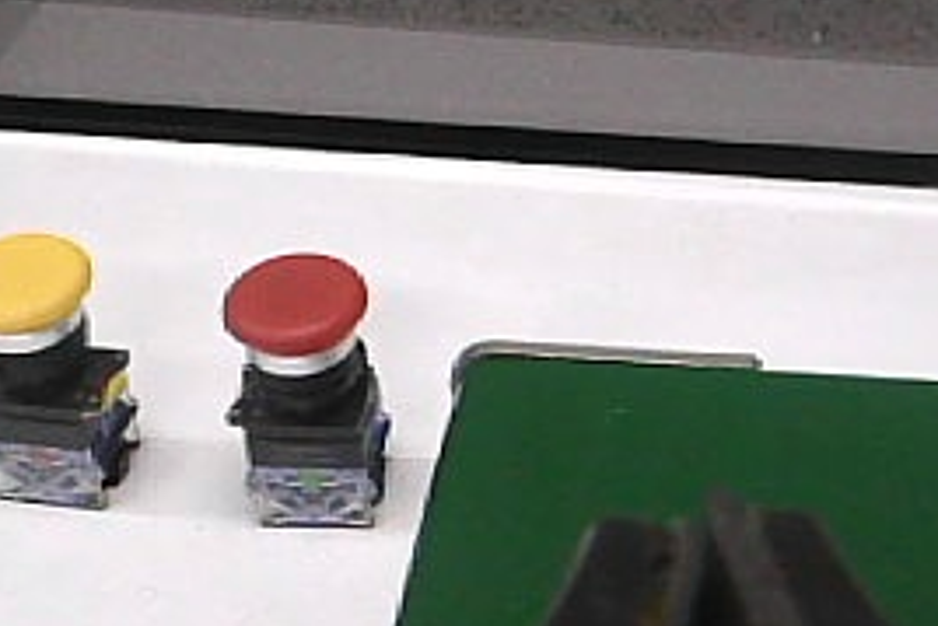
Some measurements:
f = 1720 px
Question: How far away from the viewer does the yellow button at [15, 285] sit (centimetres)? Number only.
Answer: 46.2

Question: How much is the width of the red button at [295, 309] (centimetres)? Number only.
Answer: 3.7

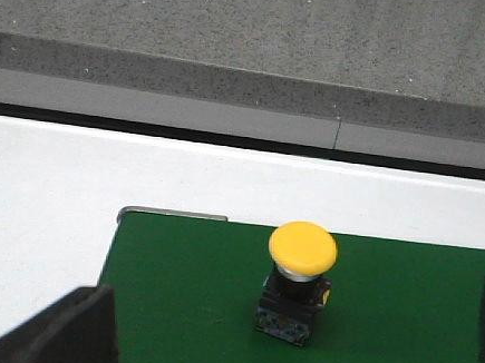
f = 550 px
Question: How far away from the viewer does the yellow button at [302, 247] sit (centimetres)? Number only.
Answer: 29.9

Question: How much is the width of the yellow button at [302, 247] (centimetres)? Number only.
Answer: 3.8

